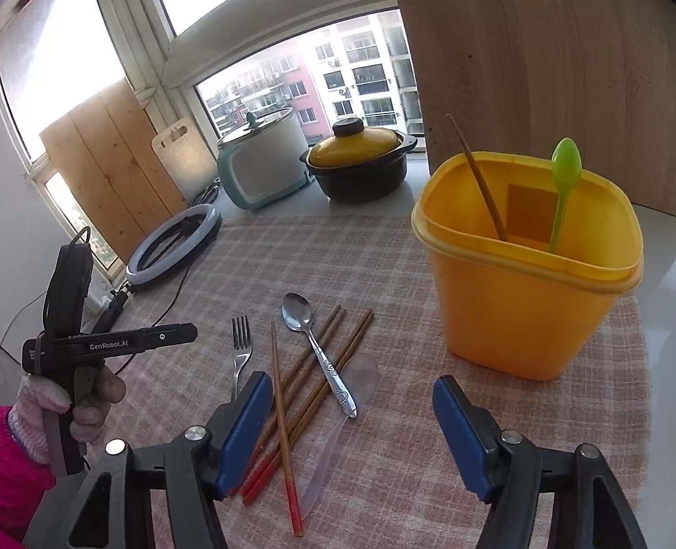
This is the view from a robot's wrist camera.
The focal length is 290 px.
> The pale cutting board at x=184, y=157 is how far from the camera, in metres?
0.683
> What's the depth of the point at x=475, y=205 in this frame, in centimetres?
21.5
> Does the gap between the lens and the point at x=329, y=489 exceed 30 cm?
no
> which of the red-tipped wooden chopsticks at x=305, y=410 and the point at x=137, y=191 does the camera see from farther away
point at x=137, y=191
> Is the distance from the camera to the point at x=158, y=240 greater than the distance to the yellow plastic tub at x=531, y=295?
yes
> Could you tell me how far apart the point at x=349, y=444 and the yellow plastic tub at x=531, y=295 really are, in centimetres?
17.6
